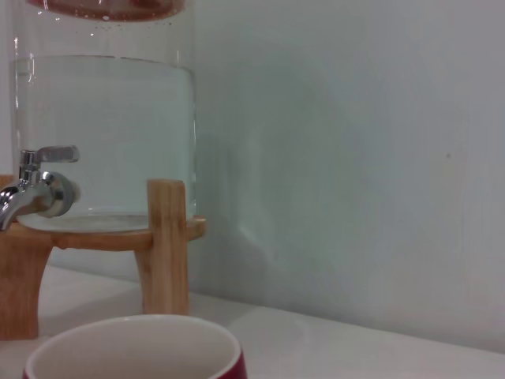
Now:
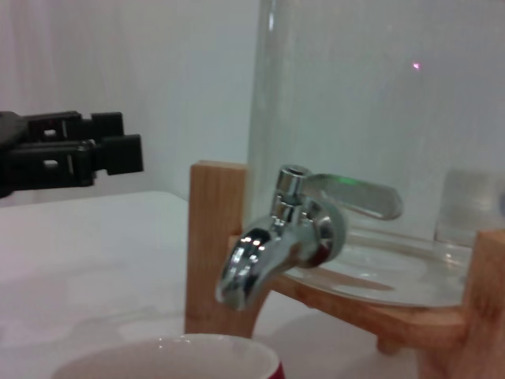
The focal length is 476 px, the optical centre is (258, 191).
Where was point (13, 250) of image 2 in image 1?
out of view
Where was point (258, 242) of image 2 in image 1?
[9, 194]
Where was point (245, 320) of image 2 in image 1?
[27, 288]
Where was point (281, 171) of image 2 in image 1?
[22, 152]
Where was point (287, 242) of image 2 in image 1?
[30, 194]
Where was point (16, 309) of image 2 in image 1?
out of view
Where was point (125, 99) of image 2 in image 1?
out of view
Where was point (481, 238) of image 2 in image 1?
[150, 182]
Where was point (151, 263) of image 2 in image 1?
out of view
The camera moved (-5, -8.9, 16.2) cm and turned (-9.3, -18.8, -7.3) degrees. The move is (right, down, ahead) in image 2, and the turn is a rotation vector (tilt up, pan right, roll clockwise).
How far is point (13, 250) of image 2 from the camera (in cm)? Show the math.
Match in image 1: out of view, so can't triangulate
Estimated depth: about 50.3 cm
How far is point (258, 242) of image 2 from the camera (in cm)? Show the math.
Match in image 1: (9, 194)
Lens distortion: small
Without the rotation = (9, 194) rotated by (9.3, 18.8, 7.3) degrees = (188, 100)
Shift in y = 100 - 242 = -142 px
Pixels from centre = 100 - 191 = -91 px
Depth = (focal length * move down - pixels from centre * move ahead) / shift = (476 * (-8.9) - (-91) * 16.2) / (-142) = (-4236.4 - (-1474.2)) / (-142) = -2762.2 / (-142) = 19.5 cm
